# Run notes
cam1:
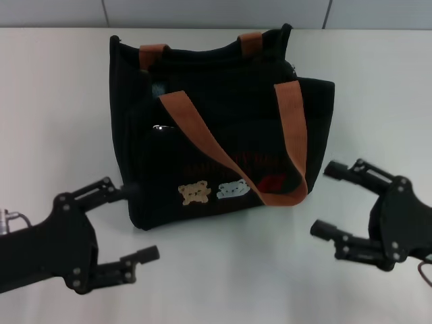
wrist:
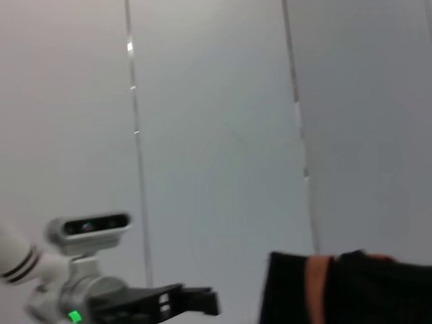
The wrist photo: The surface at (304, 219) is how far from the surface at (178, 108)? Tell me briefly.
Approximately 37.3cm.
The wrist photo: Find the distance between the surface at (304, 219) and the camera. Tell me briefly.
92.0cm.
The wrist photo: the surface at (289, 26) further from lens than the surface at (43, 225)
Yes
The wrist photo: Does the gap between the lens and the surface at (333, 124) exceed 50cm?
Yes
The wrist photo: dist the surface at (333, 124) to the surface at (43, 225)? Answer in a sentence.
I'd say 59.0cm.
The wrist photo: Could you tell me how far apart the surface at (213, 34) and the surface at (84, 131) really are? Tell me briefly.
Just about 34.1cm.
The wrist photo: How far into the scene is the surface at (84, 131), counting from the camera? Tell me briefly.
About 78.3cm.
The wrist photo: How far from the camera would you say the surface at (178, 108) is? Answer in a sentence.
The camera is 84.7cm from the surface at (178, 108).
